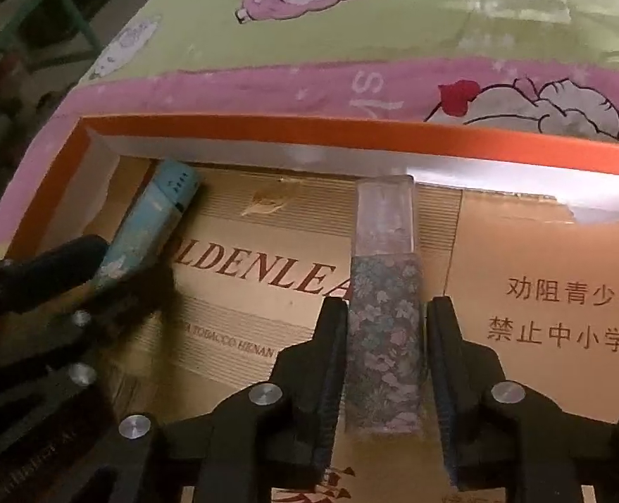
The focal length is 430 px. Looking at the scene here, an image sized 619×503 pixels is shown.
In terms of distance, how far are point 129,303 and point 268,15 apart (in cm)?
19.8

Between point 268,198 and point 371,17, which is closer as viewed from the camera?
point 268,198

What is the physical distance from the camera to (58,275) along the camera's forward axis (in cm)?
16.5

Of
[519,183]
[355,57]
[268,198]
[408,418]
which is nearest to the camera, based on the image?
[408,418]

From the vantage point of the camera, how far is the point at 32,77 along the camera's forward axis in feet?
5.18

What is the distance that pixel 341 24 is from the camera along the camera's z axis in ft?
0.71

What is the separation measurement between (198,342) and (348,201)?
7.4cm

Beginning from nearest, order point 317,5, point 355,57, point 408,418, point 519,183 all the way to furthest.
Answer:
point 408,418
point 519,183
point 355,57
point 317,5

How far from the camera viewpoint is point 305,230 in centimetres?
15.7

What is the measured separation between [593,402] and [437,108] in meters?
0.13

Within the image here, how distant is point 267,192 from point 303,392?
0.10 m

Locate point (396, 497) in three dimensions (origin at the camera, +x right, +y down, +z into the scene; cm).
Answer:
(2.1, 7.0, 10.8)

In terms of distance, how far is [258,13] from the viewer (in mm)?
250

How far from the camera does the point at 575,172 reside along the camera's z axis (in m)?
0.12

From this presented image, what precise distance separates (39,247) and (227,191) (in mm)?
104

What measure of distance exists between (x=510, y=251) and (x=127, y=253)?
5.65 inches

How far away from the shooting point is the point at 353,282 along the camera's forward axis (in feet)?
0.41

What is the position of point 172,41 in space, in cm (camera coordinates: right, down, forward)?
(-10.2, -14.0, 26.8)

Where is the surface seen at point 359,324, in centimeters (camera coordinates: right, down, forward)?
(1.3, 2.0, 11.6)

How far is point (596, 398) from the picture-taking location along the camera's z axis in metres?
0.10

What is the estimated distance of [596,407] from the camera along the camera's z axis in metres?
0.10

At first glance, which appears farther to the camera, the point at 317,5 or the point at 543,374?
the point at 317,5

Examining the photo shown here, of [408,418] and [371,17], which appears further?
[371,17]
